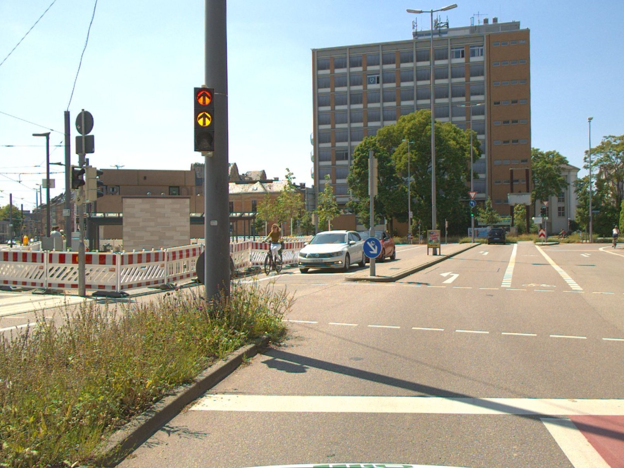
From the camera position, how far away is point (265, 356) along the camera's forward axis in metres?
7.67

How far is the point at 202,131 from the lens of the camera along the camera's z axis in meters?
8.29

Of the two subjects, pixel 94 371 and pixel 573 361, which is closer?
pixel 94 371

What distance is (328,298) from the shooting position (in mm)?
14356

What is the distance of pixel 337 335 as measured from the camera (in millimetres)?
9205

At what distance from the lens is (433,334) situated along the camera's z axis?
9.36 meters

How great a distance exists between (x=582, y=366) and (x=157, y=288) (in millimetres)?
13423

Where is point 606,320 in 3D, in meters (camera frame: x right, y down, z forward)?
(5.09, 1.42, 10.76)

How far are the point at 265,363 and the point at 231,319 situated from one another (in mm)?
1242

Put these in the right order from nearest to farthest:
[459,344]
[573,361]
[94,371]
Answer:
[94,371] → [573,361] → [459,344]

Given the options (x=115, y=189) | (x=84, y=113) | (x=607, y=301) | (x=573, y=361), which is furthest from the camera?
(x=115, y=189)

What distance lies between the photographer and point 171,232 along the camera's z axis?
86.9 ft

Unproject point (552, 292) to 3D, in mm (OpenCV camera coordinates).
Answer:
(5881, 1374, 15259)

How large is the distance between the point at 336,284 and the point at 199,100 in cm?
1007

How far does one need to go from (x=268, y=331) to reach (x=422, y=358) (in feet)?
7.30

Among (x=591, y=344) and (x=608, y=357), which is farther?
(x=591, y=344)

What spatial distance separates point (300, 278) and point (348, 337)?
11.7 meters

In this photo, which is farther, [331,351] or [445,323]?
[445,323]

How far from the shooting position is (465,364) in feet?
23.6

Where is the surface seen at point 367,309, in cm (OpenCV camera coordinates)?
(109, 139, 1218)

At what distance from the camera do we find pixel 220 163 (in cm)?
856

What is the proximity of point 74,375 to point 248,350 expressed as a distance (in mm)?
3243

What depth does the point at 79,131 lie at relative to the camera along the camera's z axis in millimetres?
16541
